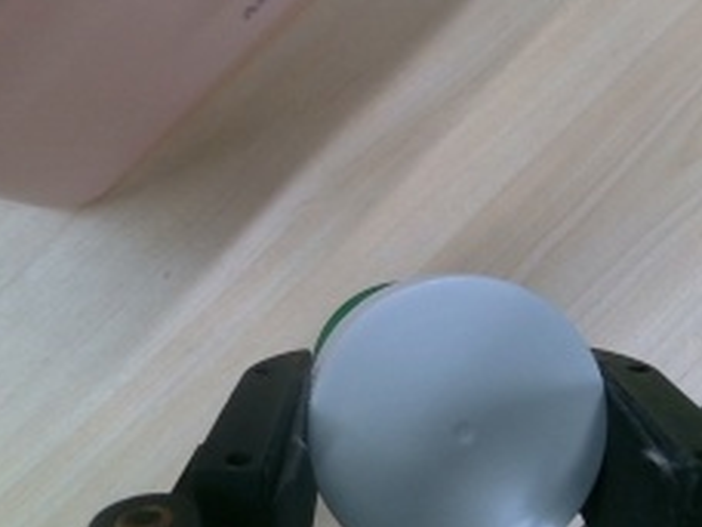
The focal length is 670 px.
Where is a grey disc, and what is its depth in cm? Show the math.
Position in the image: (454, 420)
Opposite edges: (309, 426), (605, 426)
Size in pixels = 605 - 309 = 296 px
Actual size ≈ 3.8 cm
Depth = focal length × actual size / size in pixels = 670 × 3.8 / 296 = 8.6 cm
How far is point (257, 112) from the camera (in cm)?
20.1
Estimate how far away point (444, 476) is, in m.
0.082
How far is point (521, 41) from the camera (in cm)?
21.2
